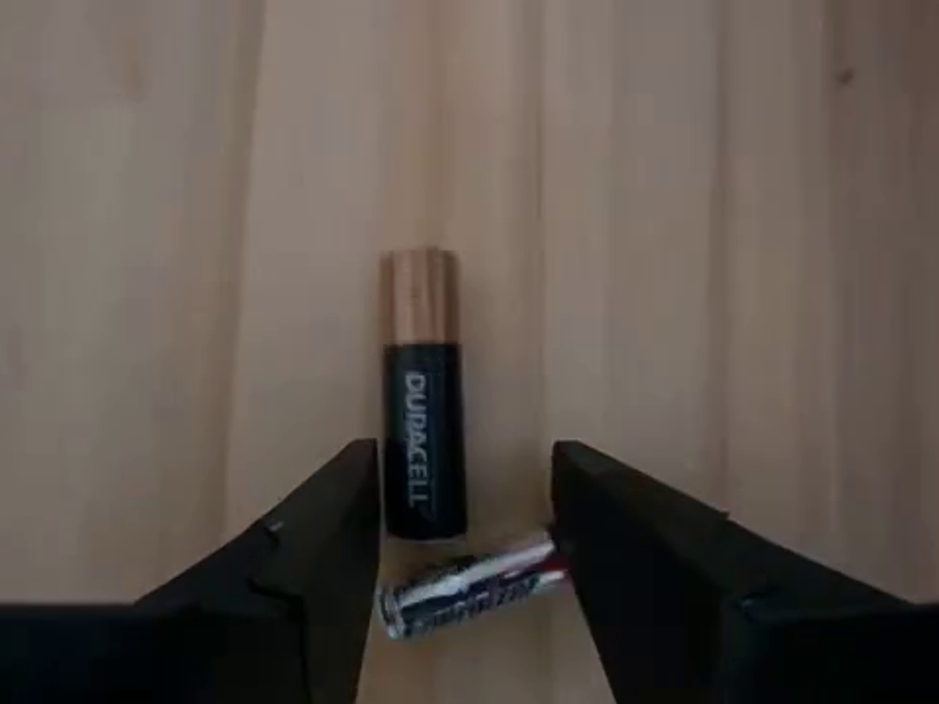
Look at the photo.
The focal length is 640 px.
Scanning the photo from top to bottom, do you reach the copper-topped battery located at (417, 270) before the slim dark battery located at (423, 476)?
Yes.
A curtain is raised over the photo from its bottom edge. Which of the copper-topped battery located at (417, 270) or the slim dark battery located at (423, 476) gets covered first?
The slim dark battery.
